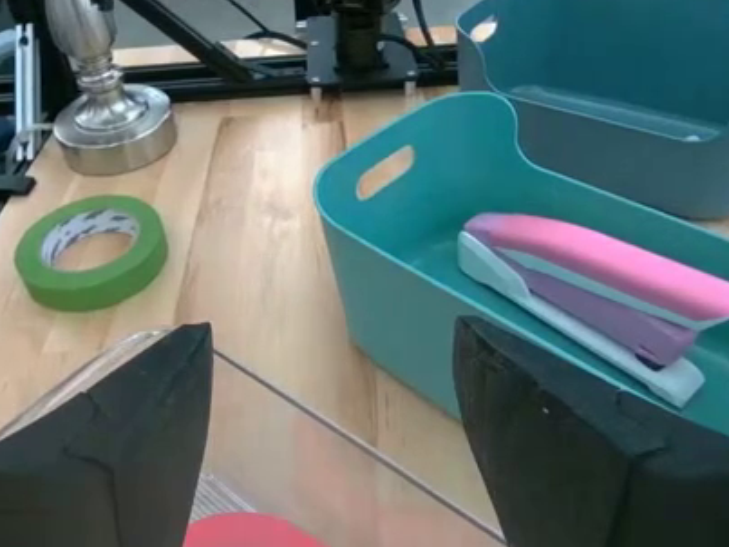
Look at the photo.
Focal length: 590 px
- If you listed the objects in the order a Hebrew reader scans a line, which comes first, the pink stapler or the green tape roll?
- The pink stapler
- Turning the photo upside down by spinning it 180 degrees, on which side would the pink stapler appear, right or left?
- Left
